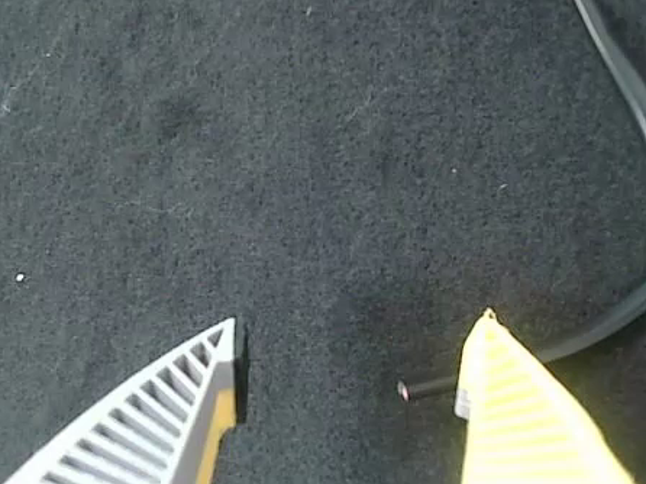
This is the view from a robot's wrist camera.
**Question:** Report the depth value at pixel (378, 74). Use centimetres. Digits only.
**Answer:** 15.5

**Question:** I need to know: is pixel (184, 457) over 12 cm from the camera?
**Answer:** no

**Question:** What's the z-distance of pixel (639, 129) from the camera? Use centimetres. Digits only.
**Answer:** 13.8

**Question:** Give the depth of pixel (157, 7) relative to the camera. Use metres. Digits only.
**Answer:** 0.175

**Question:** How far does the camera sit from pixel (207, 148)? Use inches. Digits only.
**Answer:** 6.5

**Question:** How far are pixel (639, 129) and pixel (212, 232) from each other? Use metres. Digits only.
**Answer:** 0.095

